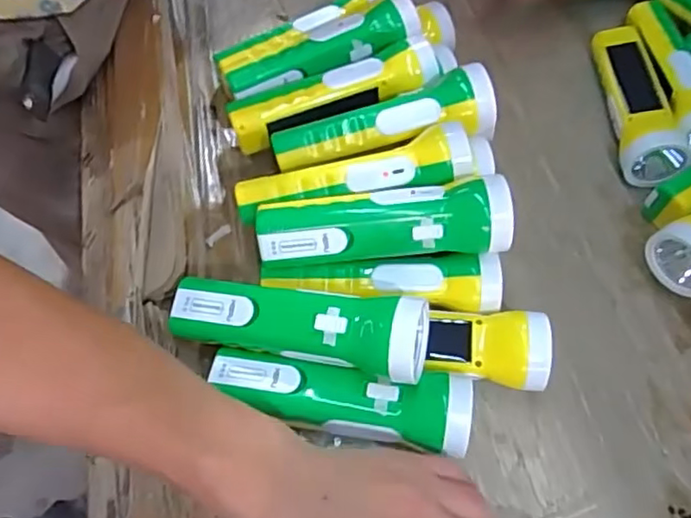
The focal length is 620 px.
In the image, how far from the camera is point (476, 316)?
41.6 centimetres

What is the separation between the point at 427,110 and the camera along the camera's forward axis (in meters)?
0.45

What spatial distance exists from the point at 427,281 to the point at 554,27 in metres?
0.35

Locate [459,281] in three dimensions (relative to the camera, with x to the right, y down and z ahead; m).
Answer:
(0.078, 0.016, 0.426)

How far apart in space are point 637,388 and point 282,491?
0.882 ft

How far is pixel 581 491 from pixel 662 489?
52 millimetres

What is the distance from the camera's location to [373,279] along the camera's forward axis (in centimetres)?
42.7

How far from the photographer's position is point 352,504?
30.6cm

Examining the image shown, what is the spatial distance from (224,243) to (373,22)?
8.60 inches

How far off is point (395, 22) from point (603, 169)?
0.22m

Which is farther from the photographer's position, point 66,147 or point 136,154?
point 66,147

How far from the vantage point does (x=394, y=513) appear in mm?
306

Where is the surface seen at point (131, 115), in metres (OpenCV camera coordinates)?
(-0.179, -0.120, 0.517)

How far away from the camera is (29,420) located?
0.30 meters

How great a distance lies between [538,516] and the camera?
0.39 m

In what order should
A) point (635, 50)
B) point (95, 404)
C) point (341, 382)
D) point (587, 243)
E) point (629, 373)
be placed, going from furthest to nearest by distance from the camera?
point (635, 50) > point (587, 243) > point (629, 373) > point (341, 382) > point (95, 404)

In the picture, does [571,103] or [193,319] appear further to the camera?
[571,103]

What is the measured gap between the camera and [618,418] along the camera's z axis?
42.0 cm

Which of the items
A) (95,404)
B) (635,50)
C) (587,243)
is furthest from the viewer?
(635,50)

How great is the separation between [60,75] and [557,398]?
505 millimetres

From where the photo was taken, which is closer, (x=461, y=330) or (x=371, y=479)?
(x=371, y=479)

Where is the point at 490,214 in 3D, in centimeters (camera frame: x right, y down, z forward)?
(9.5, -2.9, 40.5)

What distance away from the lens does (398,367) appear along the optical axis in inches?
14.73
